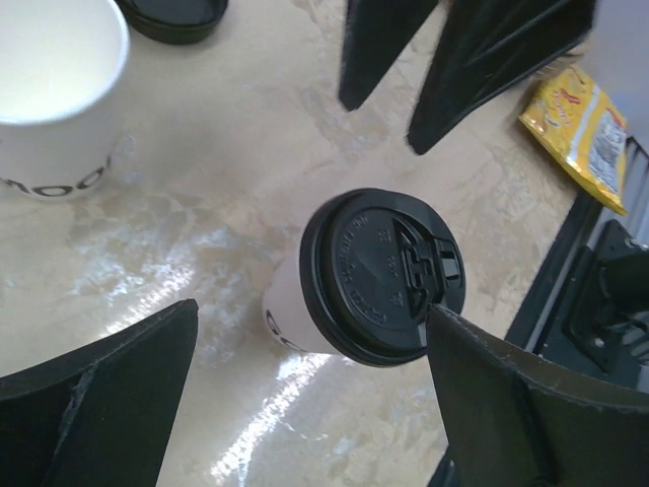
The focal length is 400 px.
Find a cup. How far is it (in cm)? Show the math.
Pixel: (377, 258)
Edges: (351, 358), (386, 191)
Apparent size = sqrt((386 - 351)**2 + (358 - 191)**2) = 171 px
True size ~ 8.3 cm
Distance = focal length * true size / apparent size = 400 * 8.3 / 171 = 19.4 cm
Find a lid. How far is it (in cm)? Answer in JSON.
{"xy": [167, 20], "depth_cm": 30.1}
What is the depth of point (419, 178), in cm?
38.7
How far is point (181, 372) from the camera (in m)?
0.131
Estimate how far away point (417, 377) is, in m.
0.318
